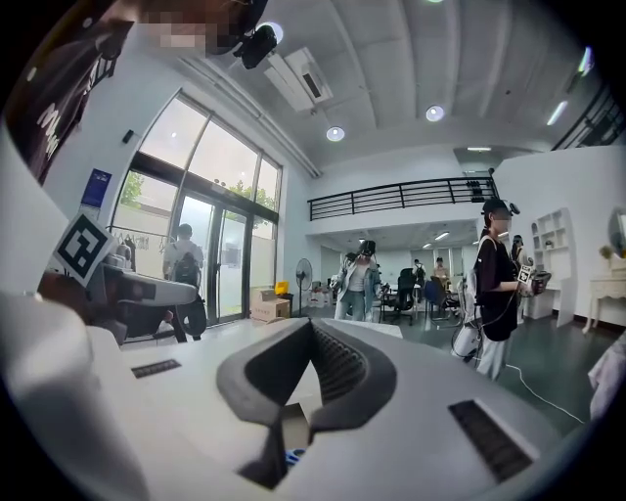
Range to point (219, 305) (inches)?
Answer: Its depth is about 94 in.
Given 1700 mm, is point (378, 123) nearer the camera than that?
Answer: No.
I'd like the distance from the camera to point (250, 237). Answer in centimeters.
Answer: Maybe 318 cm.
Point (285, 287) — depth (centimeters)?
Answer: I'd estimate 351 cm.
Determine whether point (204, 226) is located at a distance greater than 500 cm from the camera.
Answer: No.
